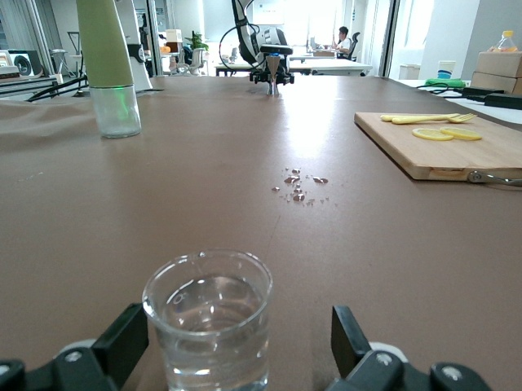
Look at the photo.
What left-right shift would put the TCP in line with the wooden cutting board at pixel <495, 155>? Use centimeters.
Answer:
right by 31.0 centimeters
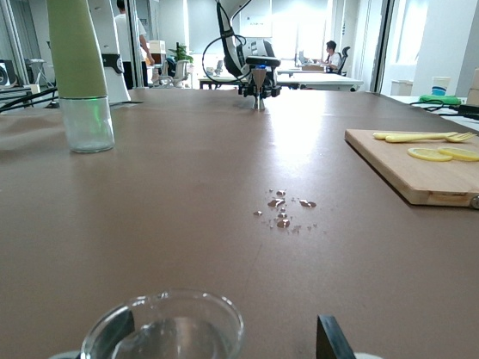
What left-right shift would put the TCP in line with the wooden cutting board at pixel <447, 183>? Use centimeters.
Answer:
right by 23.0 centimeters
